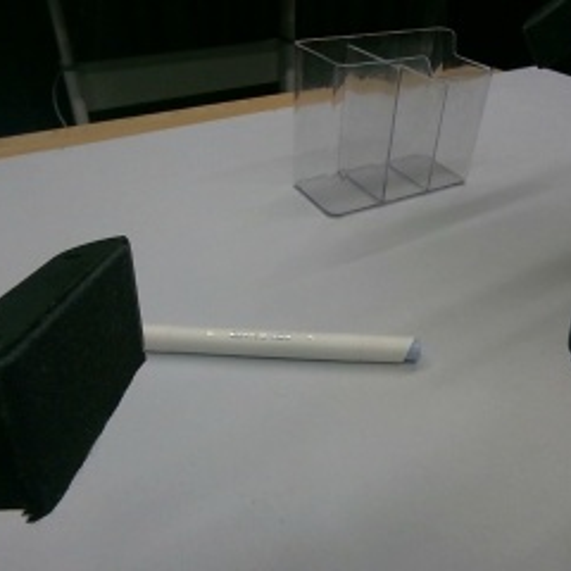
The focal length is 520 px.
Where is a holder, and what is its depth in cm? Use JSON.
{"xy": [388, 101], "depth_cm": 32.5}
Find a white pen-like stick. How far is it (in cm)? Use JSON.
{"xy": [234, 341], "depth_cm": 24.9}
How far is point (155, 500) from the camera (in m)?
0.19
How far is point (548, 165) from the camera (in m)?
0.45
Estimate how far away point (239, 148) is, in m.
0.45
